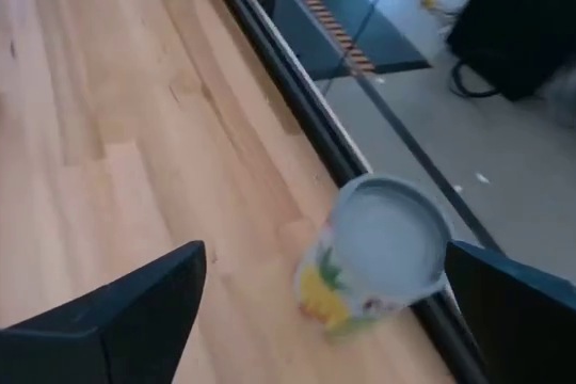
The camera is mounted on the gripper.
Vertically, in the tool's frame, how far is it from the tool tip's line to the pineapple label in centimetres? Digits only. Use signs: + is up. -3.2
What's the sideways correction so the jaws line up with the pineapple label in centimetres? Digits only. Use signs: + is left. -2.8
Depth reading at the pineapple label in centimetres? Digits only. 16.9
